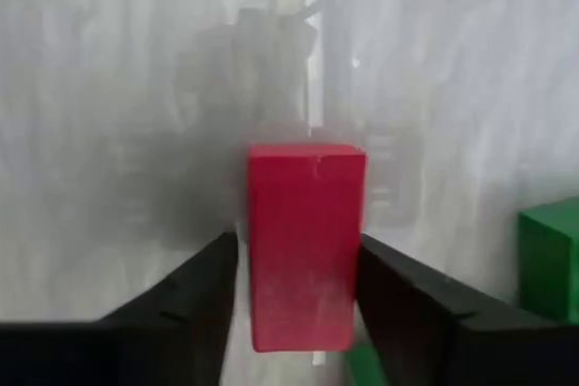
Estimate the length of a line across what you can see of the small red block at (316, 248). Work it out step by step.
True span ≈ 2.8 cm
Edges: (249, 248), (358, 248)
Span in pixels = 358 − 249 = 109 px
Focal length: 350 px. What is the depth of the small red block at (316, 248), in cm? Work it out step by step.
Depth = focal length × true span ÷ span in pixels = 350 × 2.8 ÷ 109 = 9.0 cm
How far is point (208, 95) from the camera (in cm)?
9.2
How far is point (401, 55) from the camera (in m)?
0.091
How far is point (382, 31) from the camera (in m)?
0.089
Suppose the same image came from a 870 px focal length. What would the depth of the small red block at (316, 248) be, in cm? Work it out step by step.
Depth = focal length × true span ÷ span in pixels = 870 × 2.8 ÷ 109 = 22.3 cm
